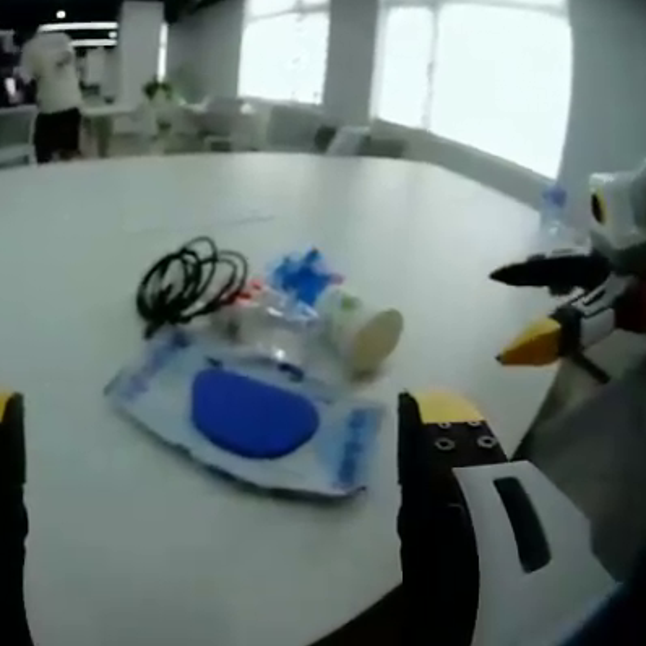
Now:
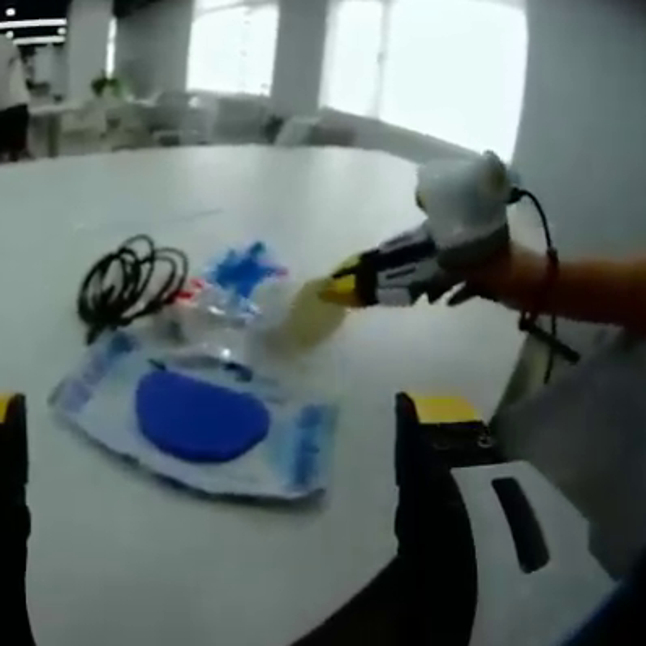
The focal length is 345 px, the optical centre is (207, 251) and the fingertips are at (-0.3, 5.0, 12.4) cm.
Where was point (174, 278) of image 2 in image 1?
[234, 279]
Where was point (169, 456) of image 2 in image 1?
[221, 449]
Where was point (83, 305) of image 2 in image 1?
[141, 302]
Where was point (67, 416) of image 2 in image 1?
[122, 406]
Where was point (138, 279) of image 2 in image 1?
[199, 280]
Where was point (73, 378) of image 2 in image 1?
[130, 371]
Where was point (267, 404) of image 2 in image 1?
[316, 405]
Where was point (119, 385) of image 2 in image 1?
[175, 379]
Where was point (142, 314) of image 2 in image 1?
[201, 312]
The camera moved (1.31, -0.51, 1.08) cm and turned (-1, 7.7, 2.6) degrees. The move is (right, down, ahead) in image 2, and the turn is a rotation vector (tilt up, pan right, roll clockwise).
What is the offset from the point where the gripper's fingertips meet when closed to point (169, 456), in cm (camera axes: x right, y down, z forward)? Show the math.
In image 1: (221, 449)
Lens distortion: too large to triangulate
Estimated depth ≈ 21.0 cm
Right of the camera ≈ -2.6 cm
Down from the camera ≈ 14.4 cm
Offset = (right, down, depth) − fingertips = (-2.6, 14.4, 21.0) − (-0.3, 5.0, 12.4) = (-2.3, 9.4, 8.6) cm
Between the fingers? no
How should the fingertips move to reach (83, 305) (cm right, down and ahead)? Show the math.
In image 1: (141, 302)
Lens distortion: too large to triangulate
Estimated depth ≈ 34.5 cm
Right of the camera ≈ -13.1 cm
Down from the camera ≈ 5.7 cm
Offset = (right, down, depth) − fingertips = (-13.1, 5.7, 34.5) − (-0.3, 5.0, 12.4) = (-12.8, 0.7, 22.1) cm
Between the fingers? no
